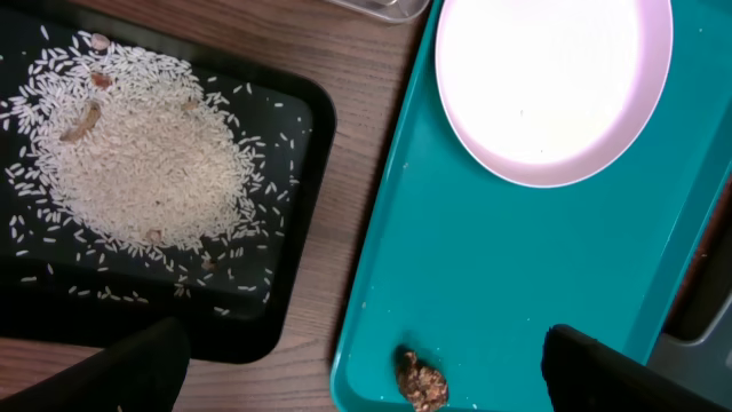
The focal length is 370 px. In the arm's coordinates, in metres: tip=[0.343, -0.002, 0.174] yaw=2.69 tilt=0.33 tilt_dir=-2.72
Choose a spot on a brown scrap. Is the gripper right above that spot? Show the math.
Brown scrap: pixel (72, 135)
Going straight down, the gripper lands at: (314, 209)
Error right in the image ≈ -0.143 m
Error up in the image ≈ 0.047 m
Image right, in the arm's axes = (cos(yaw), sin(yaw)) = (cos(2.69), sin(2.69)) = (-0.900, 0.436)
Image up, in the arm's axes = (-sin(yaw), cos(yaw)) = (-0.436, -0.900)
Move = error right * image right + error up * image up = -0.143 * (-0.900, 0.436) + 0.047 * (-0.436, -0.900) = (0.108, -0.105) m
Target = tip + move = (0.343, -0.002) + (0.108, -0.105) = (0.451, -0.107) m
Length of the move = sqrt(0.108^2 + (-0.105)^2) = 0.151 m
Lined up (within 0.02 m)? 0.151 >= 0.02, so no
